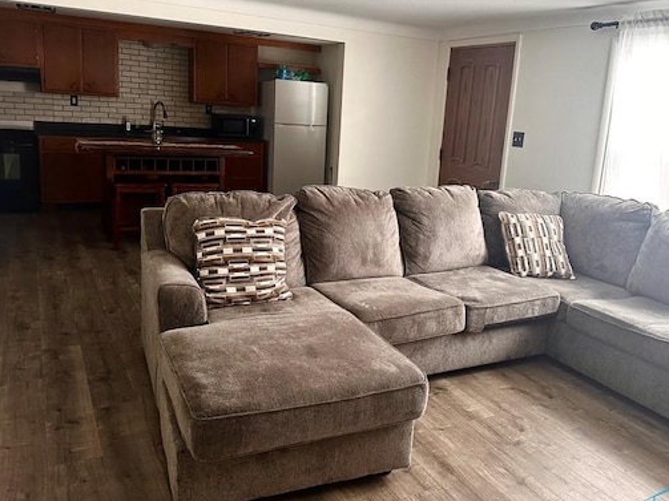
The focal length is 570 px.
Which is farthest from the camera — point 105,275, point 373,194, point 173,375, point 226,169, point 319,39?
point 226,169

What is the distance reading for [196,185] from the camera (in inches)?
212

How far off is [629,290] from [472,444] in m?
1.54

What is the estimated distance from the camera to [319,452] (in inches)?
79.8

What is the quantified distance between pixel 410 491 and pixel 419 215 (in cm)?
168

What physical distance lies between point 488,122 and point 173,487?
433 cm

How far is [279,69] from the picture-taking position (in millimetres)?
6320

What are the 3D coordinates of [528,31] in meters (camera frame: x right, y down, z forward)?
(1.66, -1.87, 4.73)

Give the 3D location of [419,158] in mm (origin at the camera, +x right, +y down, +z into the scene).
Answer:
(952, -1025, 6303)

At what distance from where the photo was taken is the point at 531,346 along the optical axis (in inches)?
127

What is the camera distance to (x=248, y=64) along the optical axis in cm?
665

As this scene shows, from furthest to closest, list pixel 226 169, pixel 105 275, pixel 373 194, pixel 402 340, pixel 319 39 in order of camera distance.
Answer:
pixel 226 169 > pixel 319 39 > pixel 105 275 > pixel 373 194 > pixel 402 340

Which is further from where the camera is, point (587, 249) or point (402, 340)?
point (587, 249)

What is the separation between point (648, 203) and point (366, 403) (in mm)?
2468

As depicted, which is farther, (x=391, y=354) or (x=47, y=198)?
(x=47, y=198)

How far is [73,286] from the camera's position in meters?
4.11

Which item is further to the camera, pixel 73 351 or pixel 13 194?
pixel 13 194

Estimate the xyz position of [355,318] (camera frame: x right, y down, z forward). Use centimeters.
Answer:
(10, 30, 251)

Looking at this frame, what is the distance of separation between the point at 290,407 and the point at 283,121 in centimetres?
480

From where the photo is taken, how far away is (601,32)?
4113 millimetres

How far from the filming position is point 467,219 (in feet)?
11.5

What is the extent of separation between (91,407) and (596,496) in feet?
6.92

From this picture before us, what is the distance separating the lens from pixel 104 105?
21.9 feet
